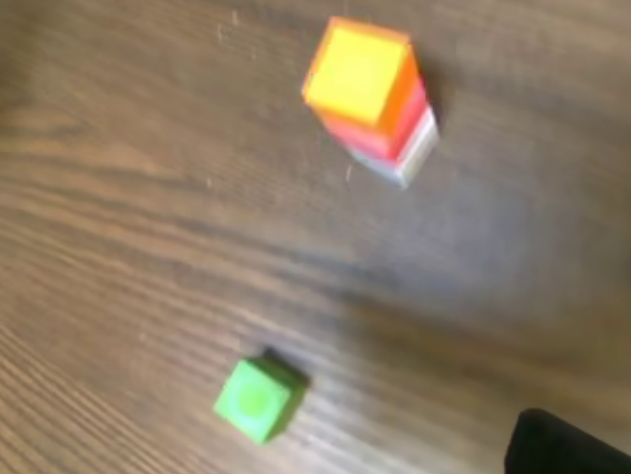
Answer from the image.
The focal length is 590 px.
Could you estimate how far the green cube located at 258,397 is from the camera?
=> Roughly 233mm.
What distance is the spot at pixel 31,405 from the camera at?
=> Roughly 292mm.
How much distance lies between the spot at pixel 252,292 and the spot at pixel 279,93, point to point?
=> Roughly 94mm.
